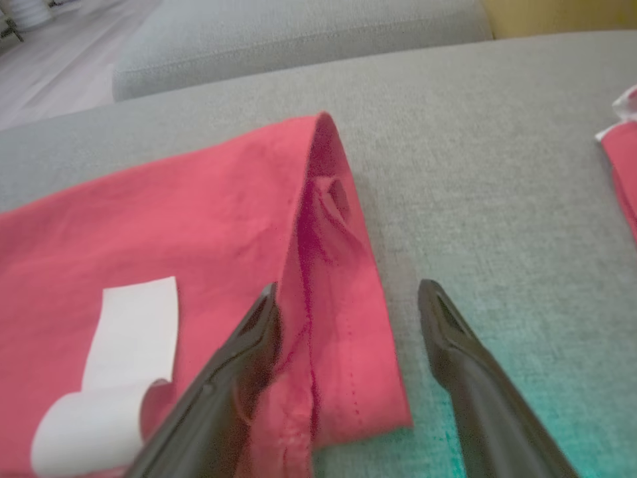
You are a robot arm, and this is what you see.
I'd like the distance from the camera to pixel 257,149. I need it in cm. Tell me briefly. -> That's 12.5 centimeters.
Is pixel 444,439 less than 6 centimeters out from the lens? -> No
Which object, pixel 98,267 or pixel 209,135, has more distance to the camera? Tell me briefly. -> That would be pixel 209,135.
